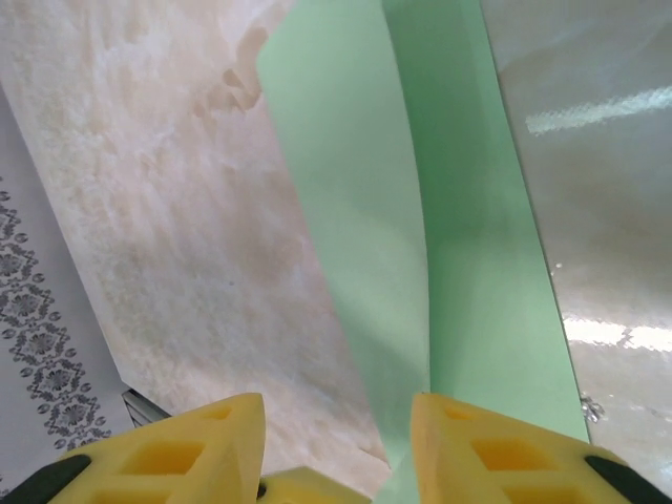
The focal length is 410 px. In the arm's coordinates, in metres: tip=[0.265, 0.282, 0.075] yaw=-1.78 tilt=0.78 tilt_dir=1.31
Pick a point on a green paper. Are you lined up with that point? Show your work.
Green paper: pixel (328, 67)
Spot straight below the gripper: (477, 305)
Offset right in the image: about -0.066 m
Offset up in the image: about 0.073 m
Image right, in the arm's axes = (cos(yaw), sin(yaw)) = (cos(-1.78), sin(-1.78)) = (-0.208, -0.978)
Image up, in the arm's axes = (-sin(yaw), cos(yaw)) = (0.978, -0.208)
Move = offset right * image right + offset up * image up = -0.066 * (-0.208, -0.978) + 0.073 * (0.978, -0.208) = (0.085, 0.049) m
Target = tip + move = (0.265, 0.282) + (0.085, 0.049) = (0.350, 0.331) m
Length of the move = sqrt(0.085^2 + 0.049^2) = 0.098 m
Lined up (within 0.02 m)? 0.098 >= 0.02, so no
